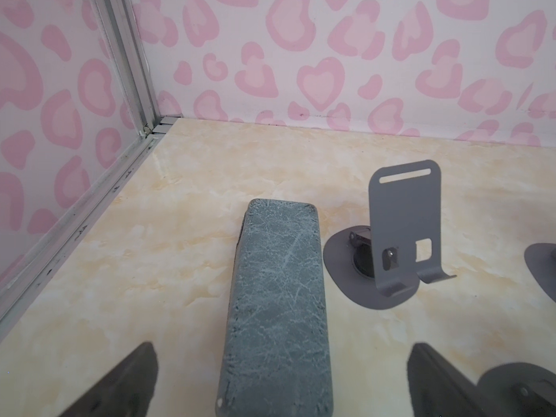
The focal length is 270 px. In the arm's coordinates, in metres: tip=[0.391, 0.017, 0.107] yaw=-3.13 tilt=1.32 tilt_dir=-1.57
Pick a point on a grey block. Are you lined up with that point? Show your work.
Grey block: pixel (274, 385)
Spot straight below the gripper: (277, 412)
Gap right in the image ≈ -0.002 m
Gap up in the image ≈ 0.011 m
Image right, in the arm's axes = (cos(yaw), sin(yaw)) = (cos(-3.13), sin(-3.13)) = (-1.000, -0.012)
Image up, in the arm's axes = (-sin(yaw), cos(yaw)) = (0.012, -1.000)
Move = gap right · image right + gap up · image up = -0.002 · (-1.000, -0.012) + 0.011 · (0.012, -1.000) = (0.002, -0.011) m
New position = tip + move = (0.391, 0.017) + (0.002, -0.011) = (0.393, 0.006) m
Distance to move = √(0.002² + (-0.011)²) = 0.011 m
Lined up (within 0.02 m)? 0.011 < 0.02, so yes
